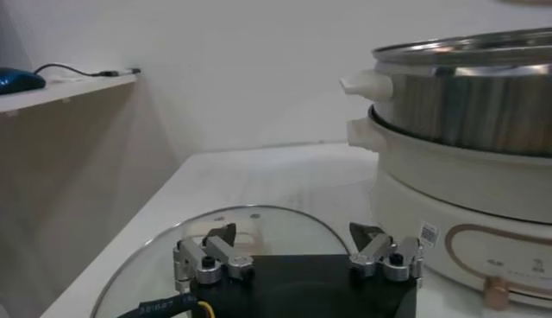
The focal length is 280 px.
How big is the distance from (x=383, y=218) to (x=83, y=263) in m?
0.959

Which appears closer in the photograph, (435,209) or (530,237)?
(530,237)

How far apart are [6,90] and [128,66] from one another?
0.878 feet

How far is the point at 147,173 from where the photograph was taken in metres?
0.753

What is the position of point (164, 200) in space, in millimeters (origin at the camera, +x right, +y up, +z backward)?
(-208, -69, -514)

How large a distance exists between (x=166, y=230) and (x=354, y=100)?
47.9cm

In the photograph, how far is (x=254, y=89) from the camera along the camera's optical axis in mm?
658

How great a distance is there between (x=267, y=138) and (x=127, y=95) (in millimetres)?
354

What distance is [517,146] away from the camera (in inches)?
7.86

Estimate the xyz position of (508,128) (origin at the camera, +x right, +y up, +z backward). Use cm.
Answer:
(16.4, 2.4, -20.0)

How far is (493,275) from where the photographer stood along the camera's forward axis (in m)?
0.242

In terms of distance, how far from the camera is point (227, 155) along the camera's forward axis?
69.1cm

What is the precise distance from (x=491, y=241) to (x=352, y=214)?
19.0cm

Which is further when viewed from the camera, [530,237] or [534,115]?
[530,237]

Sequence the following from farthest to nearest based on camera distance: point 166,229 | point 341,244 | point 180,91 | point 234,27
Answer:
point 180,91
point 234,27
point 166,229
point 341,244

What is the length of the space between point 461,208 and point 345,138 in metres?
0.450

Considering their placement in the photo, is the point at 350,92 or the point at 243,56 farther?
the point at 243,56

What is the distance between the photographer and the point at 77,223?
0.826 m

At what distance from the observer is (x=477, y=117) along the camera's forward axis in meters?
0.211

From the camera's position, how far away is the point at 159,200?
1.692ft

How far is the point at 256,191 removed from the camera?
1.663 feet

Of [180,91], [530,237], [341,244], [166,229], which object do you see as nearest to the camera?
[530,237]

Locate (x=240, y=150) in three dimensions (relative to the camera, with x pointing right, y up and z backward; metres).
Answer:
(-0.096, 0.027, -0.706)
